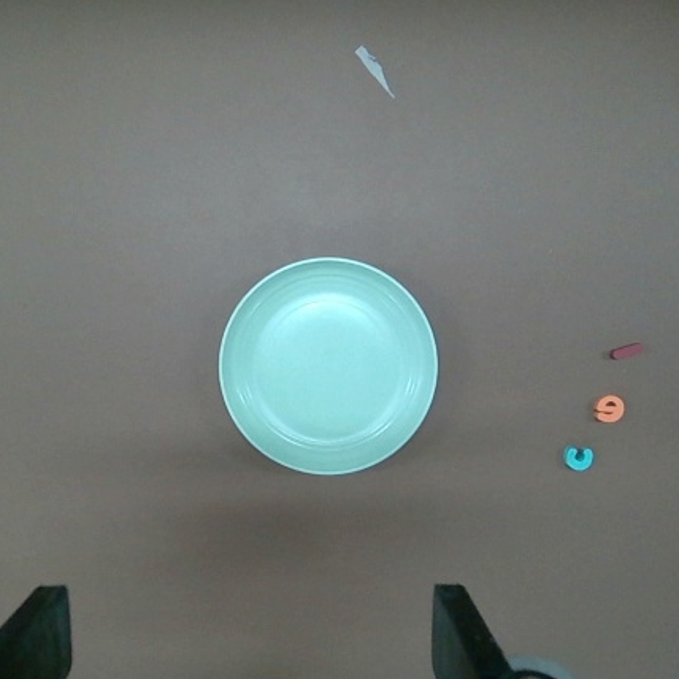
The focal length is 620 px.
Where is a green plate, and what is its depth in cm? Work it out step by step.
Location: (327, 349)
Opposite edges: (219, 366), (437, 366)
Size in the image = 437 - 219 = 218 px
Physical size: about 19.6 cm
Depth = focal length * physical size / size in the image = 620 * 19.6 / 218 = 55.7 cm
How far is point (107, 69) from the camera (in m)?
0.558
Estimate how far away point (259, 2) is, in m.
0.549
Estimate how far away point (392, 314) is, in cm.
56.0
